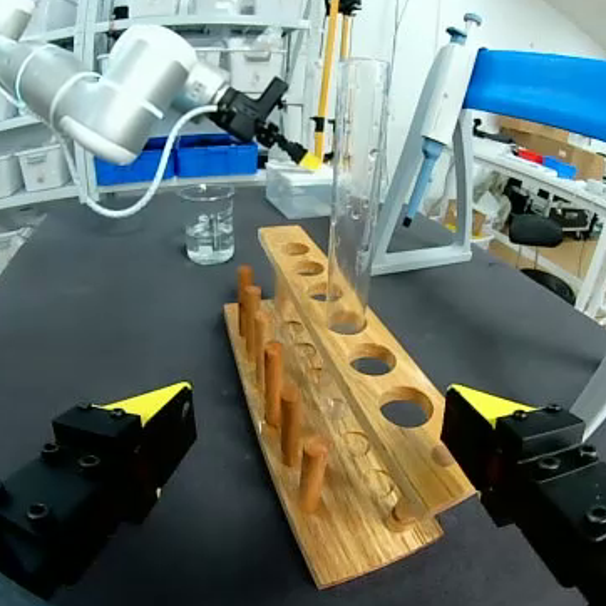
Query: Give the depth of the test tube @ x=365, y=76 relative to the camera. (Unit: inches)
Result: 4.8 in
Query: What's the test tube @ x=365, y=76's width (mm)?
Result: 20 mm
